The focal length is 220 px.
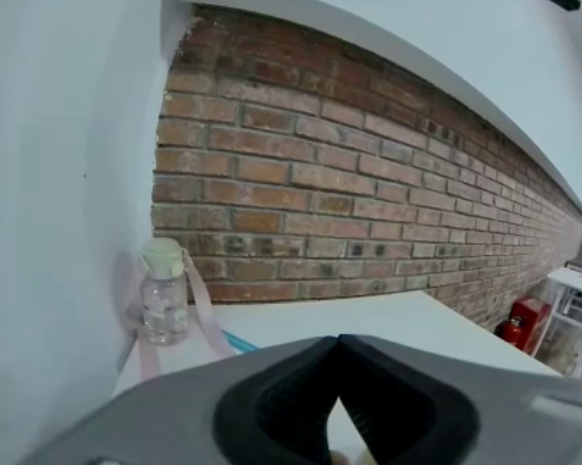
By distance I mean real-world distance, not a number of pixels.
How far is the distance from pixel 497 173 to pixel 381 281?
2.480ft

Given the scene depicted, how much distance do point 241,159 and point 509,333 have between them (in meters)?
1.70

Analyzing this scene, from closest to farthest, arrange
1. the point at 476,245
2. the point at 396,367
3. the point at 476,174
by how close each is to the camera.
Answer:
the point at 396,367
the point at 476,174
the point at 476,245

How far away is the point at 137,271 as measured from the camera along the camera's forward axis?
1.076ft

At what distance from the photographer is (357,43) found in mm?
401

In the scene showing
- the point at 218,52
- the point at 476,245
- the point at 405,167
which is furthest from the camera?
the point at 476,245

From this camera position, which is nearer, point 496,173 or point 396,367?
point 396,367

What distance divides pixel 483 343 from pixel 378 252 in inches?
15.01

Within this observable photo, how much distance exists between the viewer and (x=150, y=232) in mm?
461

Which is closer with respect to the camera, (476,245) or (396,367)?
(396,367)

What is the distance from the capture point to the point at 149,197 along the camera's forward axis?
44.4 centimetres

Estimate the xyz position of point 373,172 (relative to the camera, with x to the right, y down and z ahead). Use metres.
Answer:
(0.220, -0.167, 0.546)

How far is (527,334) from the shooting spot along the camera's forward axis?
79.5 centimetres

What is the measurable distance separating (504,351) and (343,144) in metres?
0.67

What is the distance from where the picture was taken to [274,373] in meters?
0.07

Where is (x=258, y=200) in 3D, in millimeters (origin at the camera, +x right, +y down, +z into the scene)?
(-75, -72, 501)

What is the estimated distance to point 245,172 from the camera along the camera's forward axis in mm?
482

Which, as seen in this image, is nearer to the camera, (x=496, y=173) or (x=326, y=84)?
(x=326, y=84)

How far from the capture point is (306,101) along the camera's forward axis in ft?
1.55

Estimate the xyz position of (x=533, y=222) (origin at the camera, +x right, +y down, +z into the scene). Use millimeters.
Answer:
(1516, -70, 849)

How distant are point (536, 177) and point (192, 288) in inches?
69.31

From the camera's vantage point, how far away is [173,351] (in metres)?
0.35

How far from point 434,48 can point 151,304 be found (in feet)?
2.56
